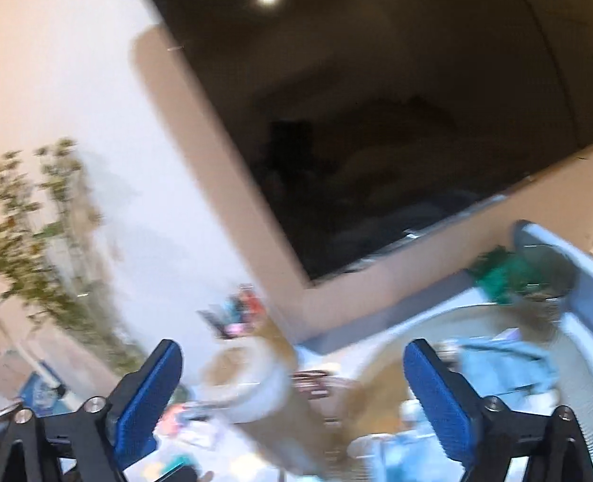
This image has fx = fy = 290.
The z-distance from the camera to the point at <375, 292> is 46.8 cm.
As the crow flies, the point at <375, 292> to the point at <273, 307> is 17.1 cm.
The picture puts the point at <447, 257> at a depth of 44.7 cm.
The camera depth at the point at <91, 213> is 38.8 cm.
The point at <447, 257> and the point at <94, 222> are 58.8 cm apart.
